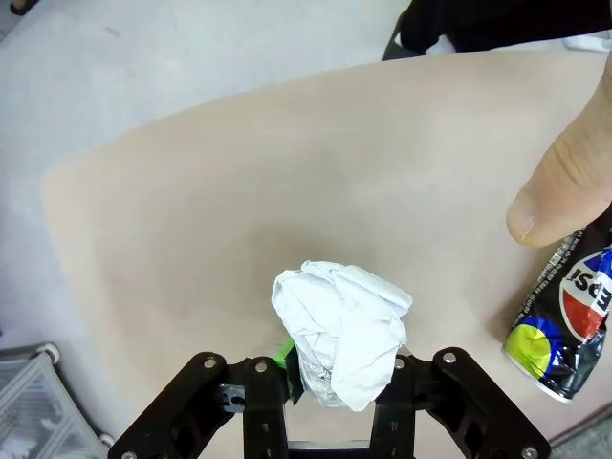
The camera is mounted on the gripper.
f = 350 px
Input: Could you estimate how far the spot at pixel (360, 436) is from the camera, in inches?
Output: It's 6.8 in away.
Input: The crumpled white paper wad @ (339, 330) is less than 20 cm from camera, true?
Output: Yes.
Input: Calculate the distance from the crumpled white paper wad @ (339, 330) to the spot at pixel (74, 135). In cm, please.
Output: Straight line: 124.1 cm.
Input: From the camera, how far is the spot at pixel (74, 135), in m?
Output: Depth: 0.961 m.
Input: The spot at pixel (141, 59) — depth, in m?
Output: It's 0.920 m away.
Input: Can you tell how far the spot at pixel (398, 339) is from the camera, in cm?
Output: About 10.3 cm from the camera.
